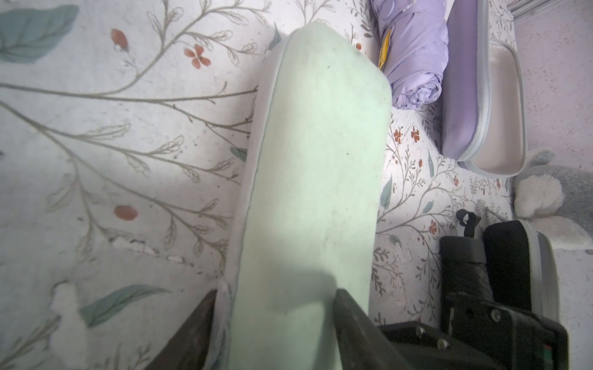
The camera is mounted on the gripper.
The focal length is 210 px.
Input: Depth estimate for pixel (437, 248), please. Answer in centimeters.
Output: 22.5 centimeters
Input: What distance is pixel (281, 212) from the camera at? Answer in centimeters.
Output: 8.2 centimeters
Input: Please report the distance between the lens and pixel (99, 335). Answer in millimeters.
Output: 79 millimeters
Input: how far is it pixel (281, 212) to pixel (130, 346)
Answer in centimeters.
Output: 7.9 centimeters
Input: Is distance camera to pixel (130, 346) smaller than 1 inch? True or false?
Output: False
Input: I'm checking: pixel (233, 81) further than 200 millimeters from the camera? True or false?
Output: False
